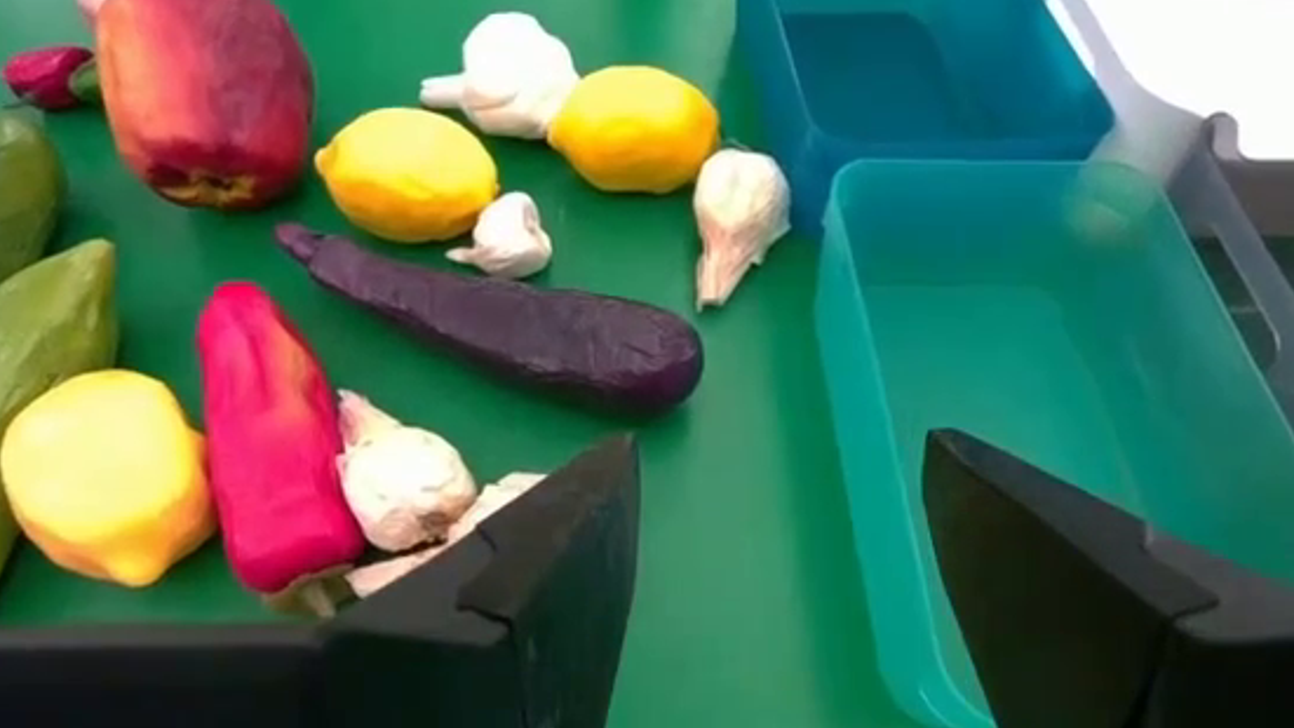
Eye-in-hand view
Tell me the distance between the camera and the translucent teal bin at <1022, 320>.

31.9 cm

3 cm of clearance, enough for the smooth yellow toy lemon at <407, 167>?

No

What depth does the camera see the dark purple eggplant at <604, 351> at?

25.9 cm

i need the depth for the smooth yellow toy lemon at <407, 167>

28.9 cm

